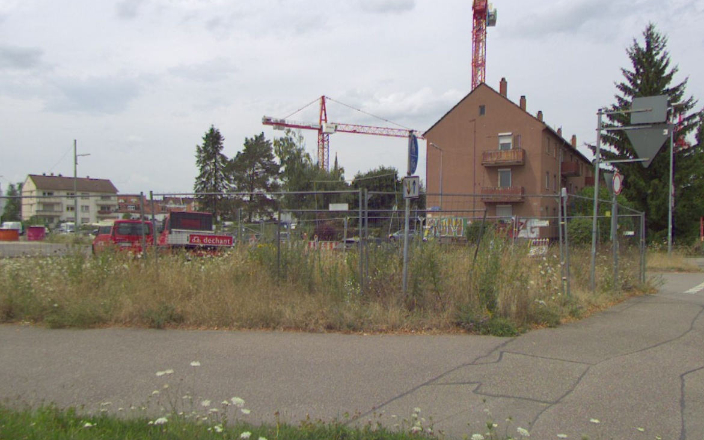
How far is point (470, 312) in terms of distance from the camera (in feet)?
28.1

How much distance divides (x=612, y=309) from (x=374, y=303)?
4.58m

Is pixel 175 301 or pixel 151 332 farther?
pixel 175 301

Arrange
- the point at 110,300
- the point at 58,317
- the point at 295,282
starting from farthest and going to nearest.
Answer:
the point at 295,282, the point at 110,300, the point at 58,317

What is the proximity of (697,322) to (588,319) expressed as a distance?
1726mm

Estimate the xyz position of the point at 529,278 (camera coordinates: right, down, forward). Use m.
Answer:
(2.98, 0.95, 10.30)

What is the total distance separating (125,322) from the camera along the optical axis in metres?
8.44

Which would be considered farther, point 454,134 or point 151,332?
point 454,134

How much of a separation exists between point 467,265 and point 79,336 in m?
6.00

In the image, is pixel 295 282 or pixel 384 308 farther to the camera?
pixel 295 282

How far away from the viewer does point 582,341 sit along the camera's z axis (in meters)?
7.97

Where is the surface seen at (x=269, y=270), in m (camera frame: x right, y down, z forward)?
(-1.48, 0.86, 10.51)

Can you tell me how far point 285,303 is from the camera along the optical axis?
890 centimetres

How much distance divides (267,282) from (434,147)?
42982 mm

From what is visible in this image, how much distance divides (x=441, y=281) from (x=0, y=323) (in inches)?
252

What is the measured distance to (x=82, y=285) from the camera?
8587 mm

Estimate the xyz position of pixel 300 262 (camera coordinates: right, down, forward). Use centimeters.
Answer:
(-89, 69, 1012)

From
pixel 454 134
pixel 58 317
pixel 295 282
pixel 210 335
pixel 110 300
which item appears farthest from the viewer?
pixel 454 134

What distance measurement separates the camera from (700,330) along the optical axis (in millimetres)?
8817

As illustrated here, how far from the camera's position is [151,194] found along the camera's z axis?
942cm

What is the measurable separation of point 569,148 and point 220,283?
54321mm

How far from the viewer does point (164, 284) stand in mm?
9173

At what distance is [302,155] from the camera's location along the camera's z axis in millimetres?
71497
